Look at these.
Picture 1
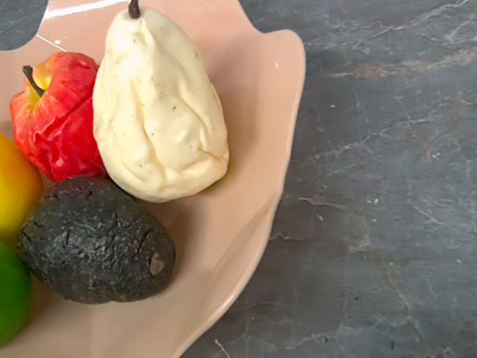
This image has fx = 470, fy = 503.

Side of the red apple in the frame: left.
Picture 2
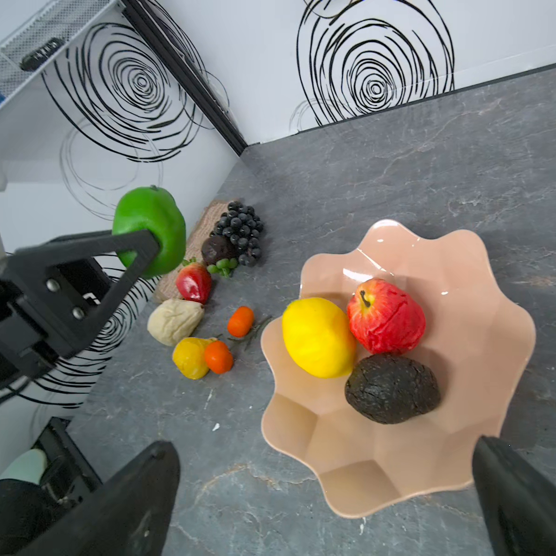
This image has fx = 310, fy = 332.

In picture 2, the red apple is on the right.
